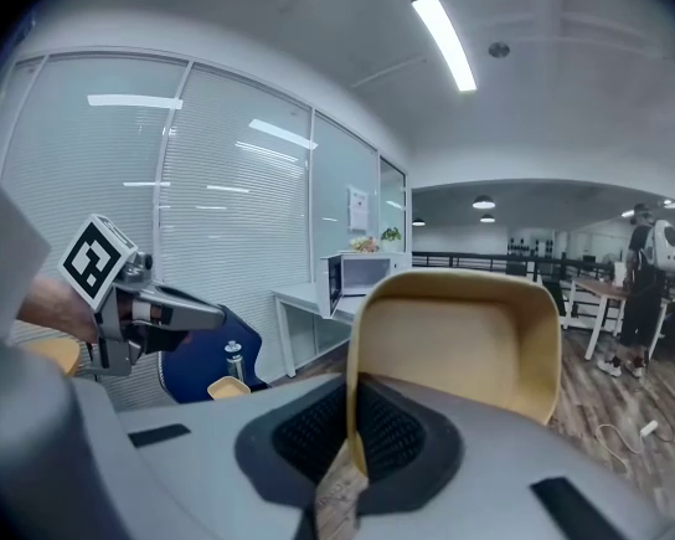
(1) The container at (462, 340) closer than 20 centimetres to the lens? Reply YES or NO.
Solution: YES.
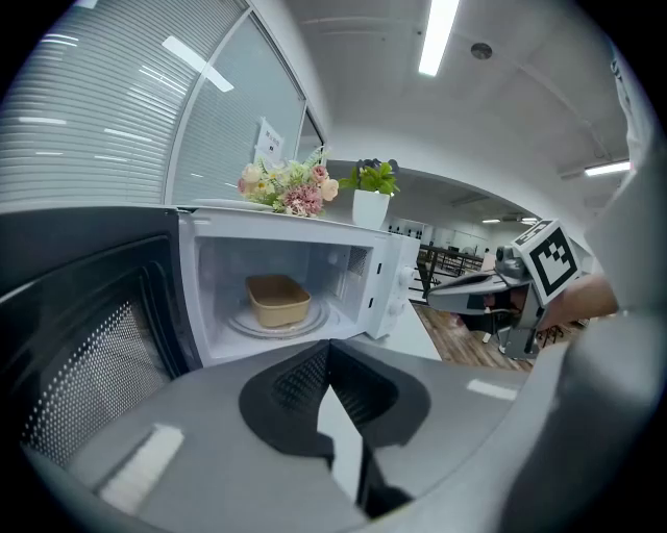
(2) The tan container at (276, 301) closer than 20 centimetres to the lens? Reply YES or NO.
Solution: NO.
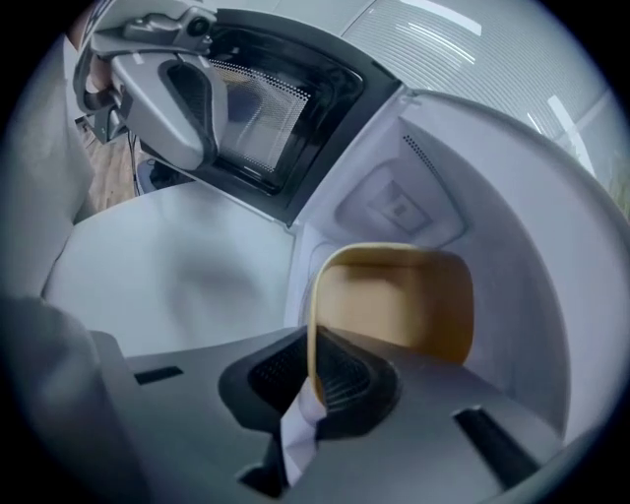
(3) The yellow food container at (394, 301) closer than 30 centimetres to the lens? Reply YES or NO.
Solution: YES.
